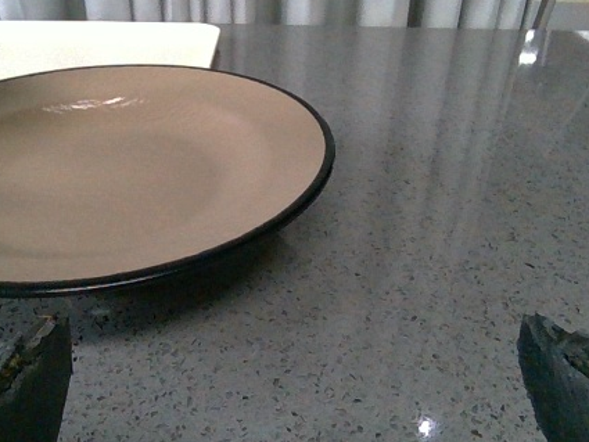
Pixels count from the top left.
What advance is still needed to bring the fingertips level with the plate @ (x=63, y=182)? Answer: 7.2 in
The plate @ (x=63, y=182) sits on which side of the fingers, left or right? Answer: left
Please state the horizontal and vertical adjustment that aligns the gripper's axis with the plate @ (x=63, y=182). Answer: 4.0 in left and 2.6 in down
